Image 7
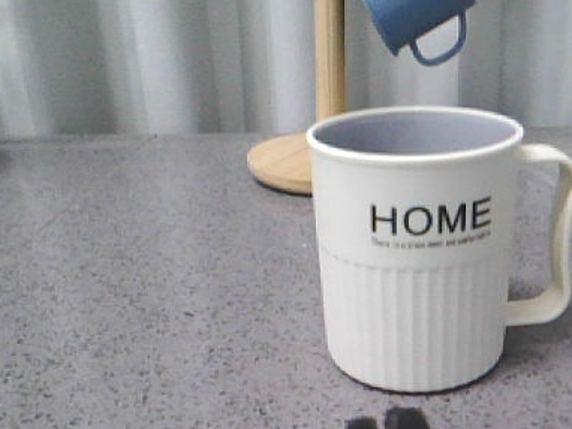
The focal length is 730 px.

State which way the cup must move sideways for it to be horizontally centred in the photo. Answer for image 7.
left
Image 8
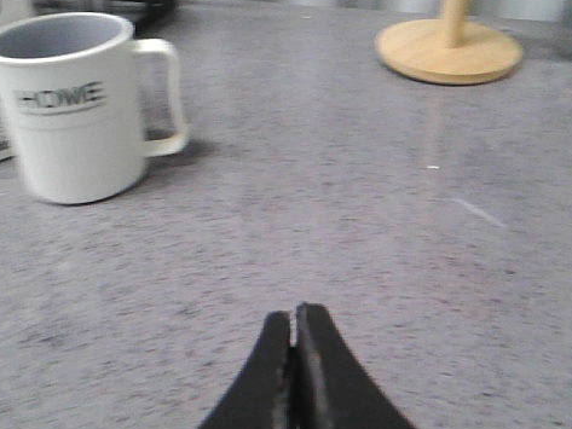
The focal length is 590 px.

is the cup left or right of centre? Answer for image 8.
left
